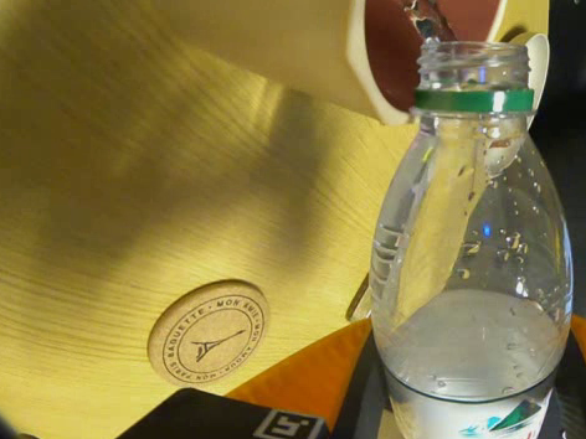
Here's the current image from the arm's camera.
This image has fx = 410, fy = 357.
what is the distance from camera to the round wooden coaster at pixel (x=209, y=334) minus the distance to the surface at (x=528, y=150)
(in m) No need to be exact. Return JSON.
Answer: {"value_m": 0.25}
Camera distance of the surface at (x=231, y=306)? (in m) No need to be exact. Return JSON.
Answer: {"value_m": 0.35}
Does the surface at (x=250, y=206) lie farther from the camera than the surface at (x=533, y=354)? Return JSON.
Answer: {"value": true}
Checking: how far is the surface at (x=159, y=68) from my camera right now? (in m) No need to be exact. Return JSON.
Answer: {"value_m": 0.20}
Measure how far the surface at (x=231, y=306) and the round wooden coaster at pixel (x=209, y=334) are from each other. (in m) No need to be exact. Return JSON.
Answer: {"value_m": 0.04}
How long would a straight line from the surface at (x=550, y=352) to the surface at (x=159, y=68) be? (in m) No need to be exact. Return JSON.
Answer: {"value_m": 0.23}
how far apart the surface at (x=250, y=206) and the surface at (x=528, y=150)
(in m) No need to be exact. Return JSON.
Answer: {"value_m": 0.24}
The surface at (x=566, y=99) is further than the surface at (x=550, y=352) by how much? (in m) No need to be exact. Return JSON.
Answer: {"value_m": 0.46}
